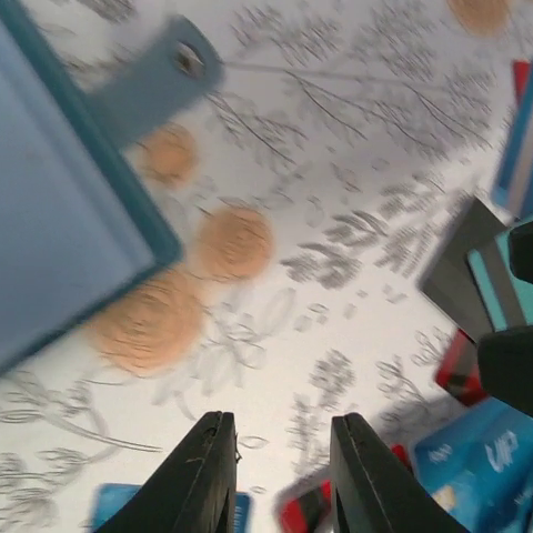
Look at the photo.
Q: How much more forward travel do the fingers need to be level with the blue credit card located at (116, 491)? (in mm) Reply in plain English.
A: 38 millimeters more.
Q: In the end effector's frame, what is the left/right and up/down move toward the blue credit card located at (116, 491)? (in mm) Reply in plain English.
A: Slide 55 millimeters left and 62 millimeters down.
